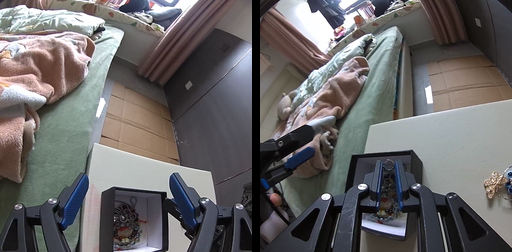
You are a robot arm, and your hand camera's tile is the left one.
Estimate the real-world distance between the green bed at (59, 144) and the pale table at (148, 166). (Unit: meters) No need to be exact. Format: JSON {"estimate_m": 0.20}
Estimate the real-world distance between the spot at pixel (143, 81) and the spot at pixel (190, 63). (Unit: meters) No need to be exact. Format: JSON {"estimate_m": 0.64}
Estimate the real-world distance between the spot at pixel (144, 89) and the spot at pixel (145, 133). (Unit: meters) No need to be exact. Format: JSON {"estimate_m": 0.64}
